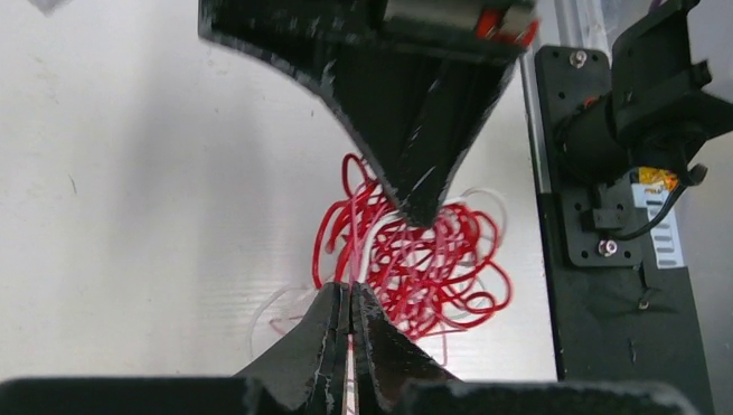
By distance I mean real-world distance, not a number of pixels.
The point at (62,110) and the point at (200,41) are 112 millimeters apart.
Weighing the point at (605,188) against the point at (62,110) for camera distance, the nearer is the point at (62,110).
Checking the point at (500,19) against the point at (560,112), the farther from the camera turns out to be the point at (560,112).
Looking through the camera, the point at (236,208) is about 347 millimeters away.
